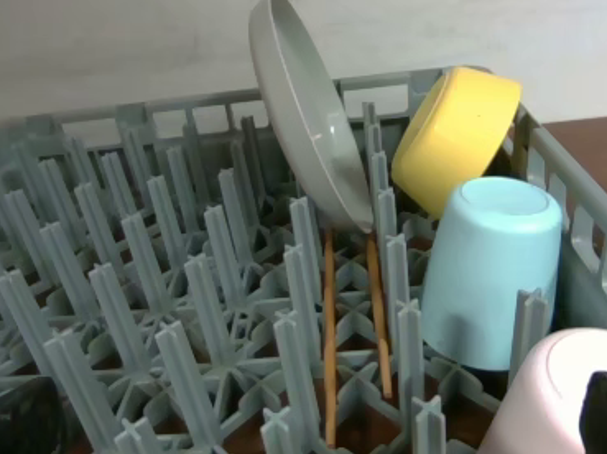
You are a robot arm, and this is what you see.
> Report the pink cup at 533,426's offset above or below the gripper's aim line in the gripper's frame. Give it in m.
Down 0.057 m
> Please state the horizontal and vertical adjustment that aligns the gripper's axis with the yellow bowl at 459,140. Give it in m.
Right 0.088 m and down 0.040 m
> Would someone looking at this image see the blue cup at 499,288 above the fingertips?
Yep
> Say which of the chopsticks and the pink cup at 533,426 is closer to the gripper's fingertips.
The pink cup
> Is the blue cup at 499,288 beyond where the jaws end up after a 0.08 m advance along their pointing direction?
Yep
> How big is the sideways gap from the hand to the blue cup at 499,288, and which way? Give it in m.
Right 0.085 m
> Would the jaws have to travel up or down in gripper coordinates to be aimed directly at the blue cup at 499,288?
Down
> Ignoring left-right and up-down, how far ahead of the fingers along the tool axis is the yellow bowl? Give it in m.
About 0.270 m
